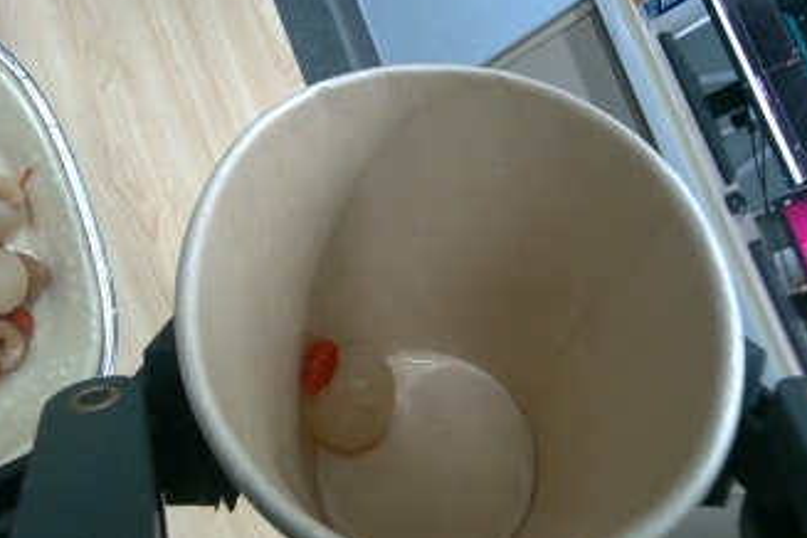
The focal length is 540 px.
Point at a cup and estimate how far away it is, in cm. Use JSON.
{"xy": [438, 213], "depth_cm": 12.4}
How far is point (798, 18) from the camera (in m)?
1.388
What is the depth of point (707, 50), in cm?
164.8
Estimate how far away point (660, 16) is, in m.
1.374
